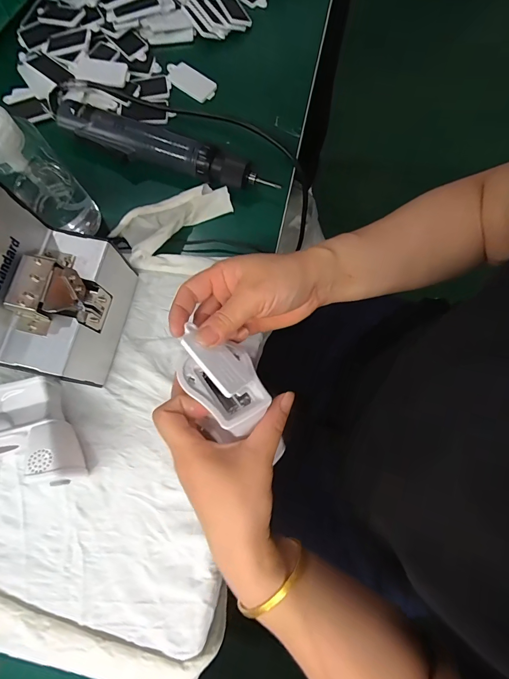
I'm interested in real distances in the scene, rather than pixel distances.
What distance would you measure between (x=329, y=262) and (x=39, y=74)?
442 millimetres

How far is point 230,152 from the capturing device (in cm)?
41.6

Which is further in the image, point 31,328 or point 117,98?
point 117,98

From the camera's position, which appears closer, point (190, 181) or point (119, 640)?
point (119, 640)

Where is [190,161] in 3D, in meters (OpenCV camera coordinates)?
(-0.071, -0.197, 0.372)

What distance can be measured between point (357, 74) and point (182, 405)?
1092 millimetres

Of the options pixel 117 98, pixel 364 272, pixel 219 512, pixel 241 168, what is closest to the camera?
pixel 219 512

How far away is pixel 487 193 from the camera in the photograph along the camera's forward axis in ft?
0.99

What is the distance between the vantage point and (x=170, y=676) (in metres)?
0.29

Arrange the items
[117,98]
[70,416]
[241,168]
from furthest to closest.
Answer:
[117,98] → [241,168] → [70,416]

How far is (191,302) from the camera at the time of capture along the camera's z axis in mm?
289

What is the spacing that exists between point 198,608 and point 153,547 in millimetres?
65

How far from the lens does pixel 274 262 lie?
0.28m

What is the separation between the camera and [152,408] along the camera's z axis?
33.9cm

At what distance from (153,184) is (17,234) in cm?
18.3

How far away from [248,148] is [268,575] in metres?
0.43

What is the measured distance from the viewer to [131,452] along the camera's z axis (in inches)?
13.04

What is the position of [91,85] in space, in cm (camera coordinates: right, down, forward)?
(-19.7, -30.7, 40.6)

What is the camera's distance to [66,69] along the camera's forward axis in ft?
1.41

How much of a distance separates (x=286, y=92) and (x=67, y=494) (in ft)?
2.87

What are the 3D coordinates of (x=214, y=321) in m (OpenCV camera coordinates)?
(-0.032, -0.014, 0.271)

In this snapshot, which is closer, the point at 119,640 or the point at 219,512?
the point at 219,512

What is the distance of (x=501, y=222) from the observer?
28.6 cm
